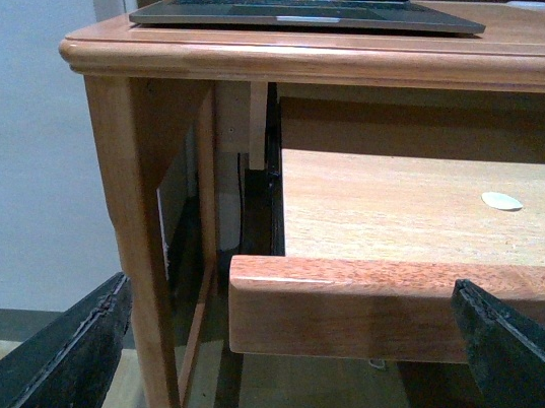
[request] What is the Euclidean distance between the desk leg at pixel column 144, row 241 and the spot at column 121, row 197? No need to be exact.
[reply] Approximately 5 cm.
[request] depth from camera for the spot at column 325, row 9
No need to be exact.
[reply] Approximately 40 cm.
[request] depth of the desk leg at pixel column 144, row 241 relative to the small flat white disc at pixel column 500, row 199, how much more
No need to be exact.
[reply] Approximately 12 cm.
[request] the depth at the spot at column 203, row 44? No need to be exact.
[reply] Approximately 29 cm.
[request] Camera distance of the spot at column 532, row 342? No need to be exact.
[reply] Approximately 8 cm.
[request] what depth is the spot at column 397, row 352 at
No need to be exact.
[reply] Approximately 19 cm.
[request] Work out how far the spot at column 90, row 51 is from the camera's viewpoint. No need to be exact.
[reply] Approximately 29 cm.
